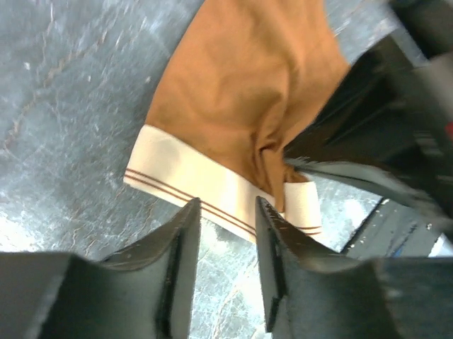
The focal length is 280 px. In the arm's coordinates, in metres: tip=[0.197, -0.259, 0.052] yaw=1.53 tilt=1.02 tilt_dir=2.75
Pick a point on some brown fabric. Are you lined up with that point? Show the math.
Brown fabric: at (255, 67)
Spot straight below the gripper: (193, 200)
Offset right in the picture ≈ 0.045 m
Offset up in the picture ≈ 0.099 m
Picture right, in the arm's axes = (cos(yaw), sin(yaw)) = (cos(1.53), sin(1.53)) = (0.041, 0.999)
Picture up, in the arm's axes = (-sin(yaw), cos(yaw)) = (-0.999, 0.041)
Move = offset right × picture right + offset up × picture up = 0.045 × (0.041, 0.999) + 0.099 × (-0.999, 0.041) = (-0.097, 0.049) m
Target = tip + move = (0.197, -0.259) + (-0.097, 0.049) = (0.100, -0.210) m
Distance to move = √((-0.097)² + 0.049²) = 0.109 m
Lined up (within 0.02 m)? 0.109 ≥ 0.02, so no
